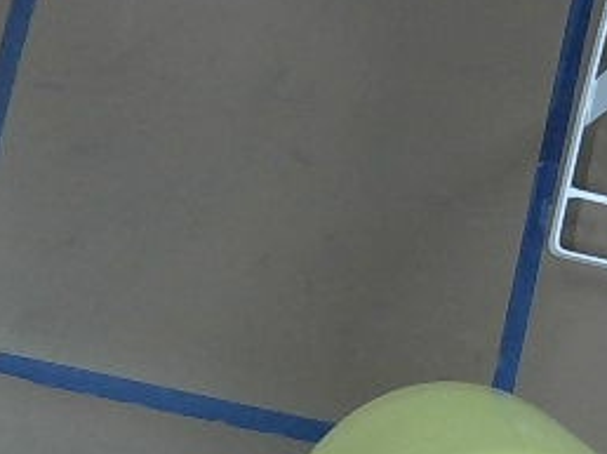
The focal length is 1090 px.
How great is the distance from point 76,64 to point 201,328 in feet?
0.413

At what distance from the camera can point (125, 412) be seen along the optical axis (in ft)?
1.543

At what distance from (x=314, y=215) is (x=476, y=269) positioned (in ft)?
0.245

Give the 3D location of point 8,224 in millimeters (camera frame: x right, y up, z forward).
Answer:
(-125, 1, 480)

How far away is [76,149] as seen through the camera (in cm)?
48.2

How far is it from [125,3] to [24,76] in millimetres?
53

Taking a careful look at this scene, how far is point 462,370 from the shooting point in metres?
0.466

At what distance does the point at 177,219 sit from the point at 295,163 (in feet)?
0.184

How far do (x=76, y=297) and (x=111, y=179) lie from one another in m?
0.052

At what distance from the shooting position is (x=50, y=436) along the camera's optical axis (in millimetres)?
471

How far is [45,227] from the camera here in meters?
0.479

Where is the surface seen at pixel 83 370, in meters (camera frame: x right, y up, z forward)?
(-0.093, -0.061, 0.473)

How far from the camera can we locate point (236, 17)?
485 mm

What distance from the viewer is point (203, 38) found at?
48.4cm

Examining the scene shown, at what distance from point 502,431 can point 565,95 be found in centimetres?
34.2

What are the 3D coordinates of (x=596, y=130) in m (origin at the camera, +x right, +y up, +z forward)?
(0.130, 0.043, 0.474)

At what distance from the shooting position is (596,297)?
1.531 ft

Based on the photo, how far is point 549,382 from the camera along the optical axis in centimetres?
46.4
